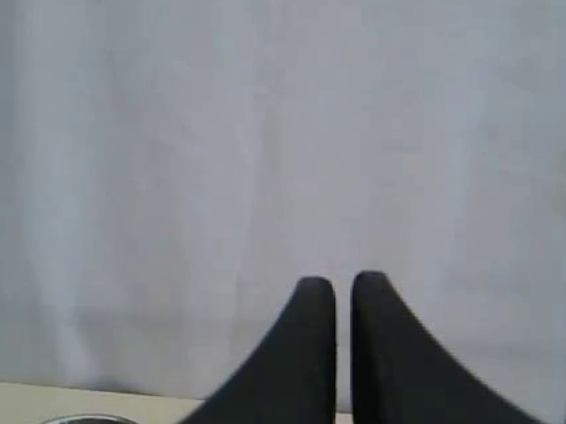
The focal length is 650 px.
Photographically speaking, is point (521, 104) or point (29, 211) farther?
point (29, 211)

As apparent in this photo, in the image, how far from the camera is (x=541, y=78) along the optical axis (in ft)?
2.559

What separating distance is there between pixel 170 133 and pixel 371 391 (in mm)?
793

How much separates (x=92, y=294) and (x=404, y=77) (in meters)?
0.520

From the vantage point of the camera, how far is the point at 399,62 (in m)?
0.794

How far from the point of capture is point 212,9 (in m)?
0.802

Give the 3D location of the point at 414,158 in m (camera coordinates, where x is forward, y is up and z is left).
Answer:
(0.826, 0.069, -0.168)

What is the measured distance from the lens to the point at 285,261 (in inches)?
34.89

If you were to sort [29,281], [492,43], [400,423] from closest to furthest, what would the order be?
1. [400,423]
2. [492,43]
3. [29,281]

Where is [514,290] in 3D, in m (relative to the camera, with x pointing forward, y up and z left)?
(0.860, -0.104, -0.307)

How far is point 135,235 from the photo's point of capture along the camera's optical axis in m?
0.902

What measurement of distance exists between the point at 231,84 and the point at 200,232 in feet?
0.673

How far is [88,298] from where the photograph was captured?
93.9cm

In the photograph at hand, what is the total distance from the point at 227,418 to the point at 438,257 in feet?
2.678

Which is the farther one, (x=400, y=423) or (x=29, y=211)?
(x=29, y=211)

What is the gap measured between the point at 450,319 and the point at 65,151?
55.9 centimetres

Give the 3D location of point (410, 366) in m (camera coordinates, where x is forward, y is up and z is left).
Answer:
(0.083, -0.019, -0.016)

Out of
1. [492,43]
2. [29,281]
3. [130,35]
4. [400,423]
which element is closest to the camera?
[400,423]

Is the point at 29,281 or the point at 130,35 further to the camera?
the point at 29,281

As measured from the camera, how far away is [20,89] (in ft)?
2.824

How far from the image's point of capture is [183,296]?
920 millimetres

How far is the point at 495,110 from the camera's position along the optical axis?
0.797m

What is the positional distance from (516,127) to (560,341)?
0.297 metres
